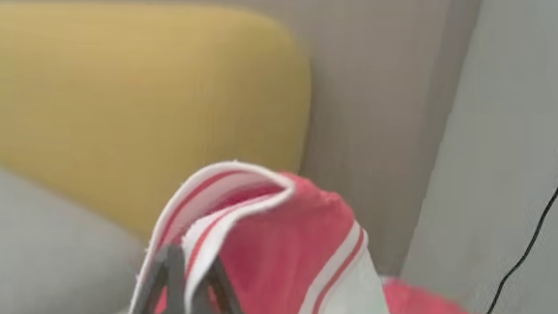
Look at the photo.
The point at 119,169 is at a depth of 28 inches.
The distance from the camera to the point at 205,86 is 25 inches.
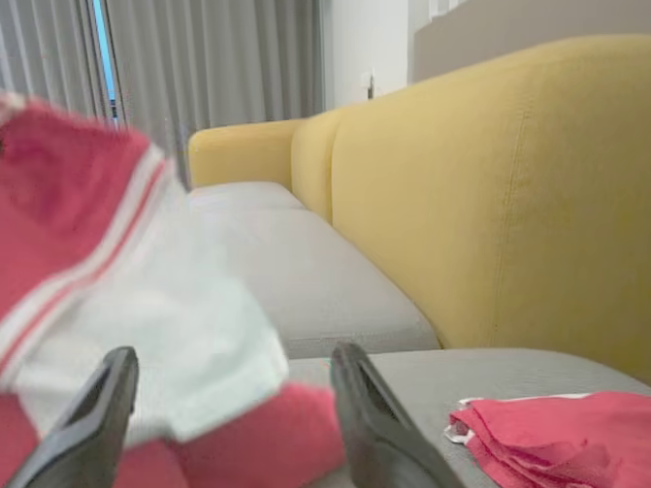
The point at 58,38 is at a depth of 132 inches.
The distance from the camera to the point at 631,1 is 34 inches.
